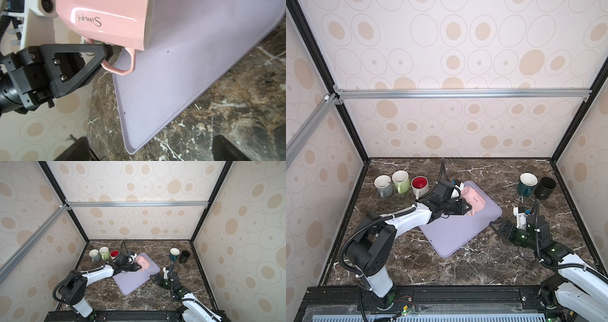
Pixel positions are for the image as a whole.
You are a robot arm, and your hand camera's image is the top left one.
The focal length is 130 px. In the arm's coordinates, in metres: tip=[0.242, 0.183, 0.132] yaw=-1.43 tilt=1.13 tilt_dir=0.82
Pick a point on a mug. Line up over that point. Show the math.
Mug: pixel (106, 11)
Spot straight below the gripper: (227, 129)
Error right in the picture ≈ -0.040 m
Error up in the picture ≈ 0.120 m
Picture right, in the arm's axes = (cos(yaw), sin(yaw)) = (cos(-1.43), sin(-1.43)) = (0.140, -0.990)
Picture up, in the arm's axes = (-sin(yaw), cos(yaw)) = (0.990, 0.140)
Move = error right * picture right + error up * picture up = -0.040 * (0.140, -0.990) + 0.120 * (0.990, 0.140) = (0.113, 0.056) m
New position = tip + move = (0.242, 0.183) + (0.113, 0.056) = (0.355, 0.239) m
Length of the move = sqrt(0.113^2 + 0.056^2) = 0.126 m
Lined up before the move (within 0.02 m)? 0.126 >= 0.02, so no
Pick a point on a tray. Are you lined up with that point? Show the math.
Tray: pixel (187, 54)
Spot straight below the gripper: (227, 129)
Error right in the picture ≈ -0.045 m
Error up in the picture ≈ 0.110 m
Picture right, in the arm's axes = (cos(yaw), sin(yaw)) = (cos(-1.43), sin(-1.43)) = (0.140, -0.990)
Picture up, in the arm's axes = (-sin(yaw), cos(yaw)) = (0.990, 0.140)
Move = error right * picture right + error up * picture up = -0.045 * (0.140, -0.990) + 0.110 * (0.990, 0.140) = (0.103, 0.060) m
New position = tip + move = (0.242, 0.183) + (0.103, 0.060) = (0.345, 0.243) m
Length of the move = sqrt(0.103^2 + 0.060^2) = 0.119 m
Lined up (within 0.02 m)? 0.119 >= 0.02, so no
